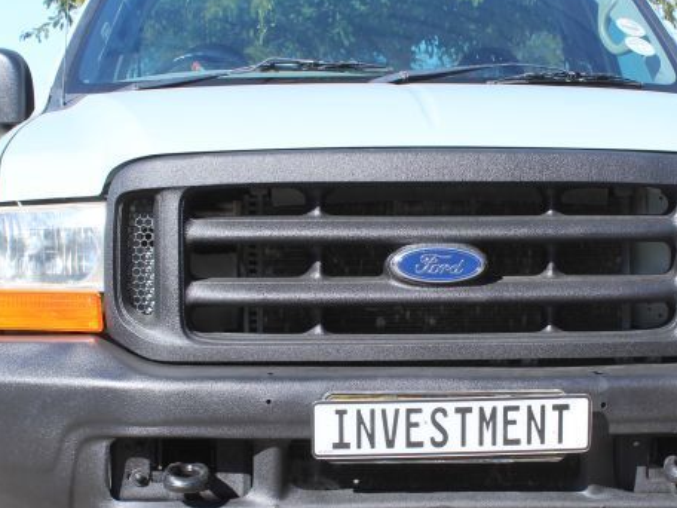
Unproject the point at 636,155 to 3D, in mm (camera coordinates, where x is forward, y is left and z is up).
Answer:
(3059, -603, 200)

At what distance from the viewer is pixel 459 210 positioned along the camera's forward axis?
313cm

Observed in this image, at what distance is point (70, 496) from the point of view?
2958mm

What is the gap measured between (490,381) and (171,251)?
673 millimetres

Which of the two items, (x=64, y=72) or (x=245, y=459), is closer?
(x=245, y=459)

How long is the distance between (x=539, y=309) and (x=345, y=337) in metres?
0.42

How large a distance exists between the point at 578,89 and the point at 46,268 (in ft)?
4.42

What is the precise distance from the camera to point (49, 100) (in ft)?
13.4

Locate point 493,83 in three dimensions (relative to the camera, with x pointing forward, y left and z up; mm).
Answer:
(3685, -377, 412)

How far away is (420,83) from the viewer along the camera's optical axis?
3658 millimetres

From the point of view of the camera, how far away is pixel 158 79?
3.92 meters

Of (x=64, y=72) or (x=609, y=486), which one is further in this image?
(x=64, y=72)

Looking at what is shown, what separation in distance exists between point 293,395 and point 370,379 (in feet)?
0.51

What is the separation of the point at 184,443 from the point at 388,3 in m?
1.90

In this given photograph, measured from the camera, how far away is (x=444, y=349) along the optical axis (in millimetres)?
2991

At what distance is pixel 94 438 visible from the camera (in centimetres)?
291

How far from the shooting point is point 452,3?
450cm

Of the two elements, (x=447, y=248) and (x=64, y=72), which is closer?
(x=447, y=248)

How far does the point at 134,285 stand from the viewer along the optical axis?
3.05 meters

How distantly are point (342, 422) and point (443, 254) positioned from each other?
1.34 ft

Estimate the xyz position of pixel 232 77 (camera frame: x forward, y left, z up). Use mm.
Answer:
(3791, 262, 435)
